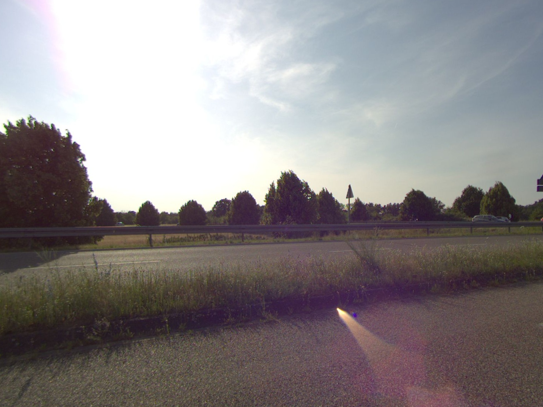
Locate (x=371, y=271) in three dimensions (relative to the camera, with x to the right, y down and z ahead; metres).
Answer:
(1.92, 1.25, 7.08)

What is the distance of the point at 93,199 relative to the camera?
18.7 metres

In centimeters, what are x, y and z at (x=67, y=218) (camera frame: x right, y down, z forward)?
(-856, 61, 1578)

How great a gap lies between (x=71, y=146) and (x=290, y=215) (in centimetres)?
1504

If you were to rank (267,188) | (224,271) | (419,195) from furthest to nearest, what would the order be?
(419,195), (267,188), (224,271)

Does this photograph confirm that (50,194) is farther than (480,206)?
No

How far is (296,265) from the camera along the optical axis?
6.93 metres

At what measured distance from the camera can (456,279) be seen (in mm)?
7308

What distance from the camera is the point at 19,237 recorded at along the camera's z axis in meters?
14.8

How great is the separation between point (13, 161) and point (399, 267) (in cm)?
1784

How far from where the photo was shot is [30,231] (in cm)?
1281

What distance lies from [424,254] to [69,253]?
31.2 feet

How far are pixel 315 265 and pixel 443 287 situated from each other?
238 centimetres

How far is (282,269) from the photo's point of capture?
20.9 ft

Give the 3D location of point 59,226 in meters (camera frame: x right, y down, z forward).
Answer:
(-7.48, 0.80, 13.25)

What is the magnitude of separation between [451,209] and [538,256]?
74694mm

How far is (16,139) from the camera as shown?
1563 centimetres

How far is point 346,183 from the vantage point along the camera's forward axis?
814 inches

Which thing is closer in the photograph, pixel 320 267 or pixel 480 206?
pixel 320 267

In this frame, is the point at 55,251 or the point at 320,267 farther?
the point at 55,251

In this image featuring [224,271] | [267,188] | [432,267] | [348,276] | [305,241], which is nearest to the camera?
[224,271]

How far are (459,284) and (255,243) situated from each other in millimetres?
8267

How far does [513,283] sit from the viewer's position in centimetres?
744
